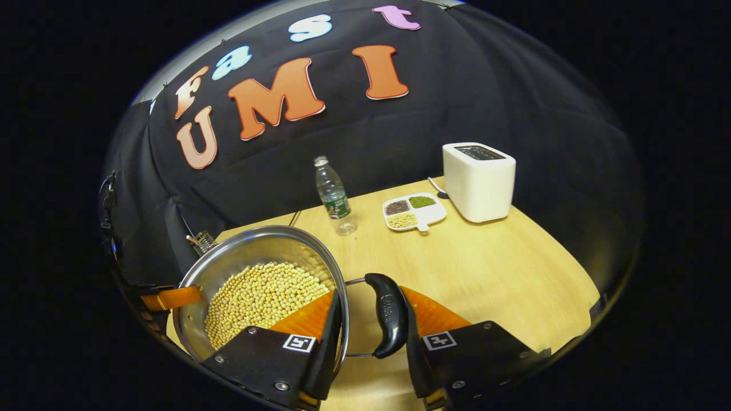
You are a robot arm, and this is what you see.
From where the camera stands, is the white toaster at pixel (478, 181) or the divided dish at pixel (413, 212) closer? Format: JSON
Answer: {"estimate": "white toaster"}
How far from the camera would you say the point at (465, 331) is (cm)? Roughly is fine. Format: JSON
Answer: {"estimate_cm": 6}
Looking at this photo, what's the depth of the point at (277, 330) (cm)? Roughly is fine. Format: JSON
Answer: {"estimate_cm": 7}
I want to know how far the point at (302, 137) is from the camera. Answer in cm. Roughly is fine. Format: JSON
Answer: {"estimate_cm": 59}
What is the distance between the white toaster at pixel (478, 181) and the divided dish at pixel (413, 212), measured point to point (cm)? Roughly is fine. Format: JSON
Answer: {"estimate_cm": 20}
